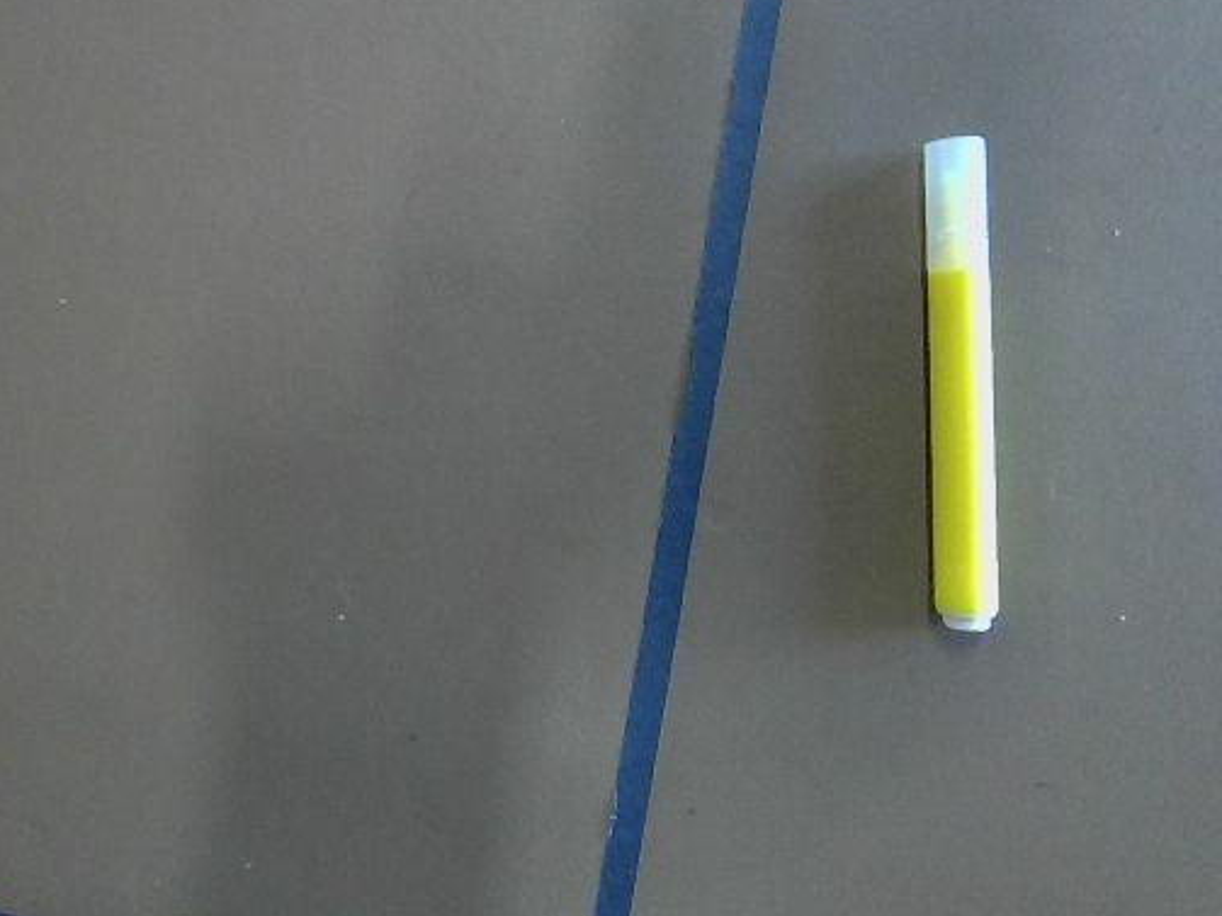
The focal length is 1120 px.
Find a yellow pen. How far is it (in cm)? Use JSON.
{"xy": [960, 387], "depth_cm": 30.3}
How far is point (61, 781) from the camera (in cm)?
35.2
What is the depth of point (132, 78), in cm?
34.8
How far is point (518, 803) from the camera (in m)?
0.330
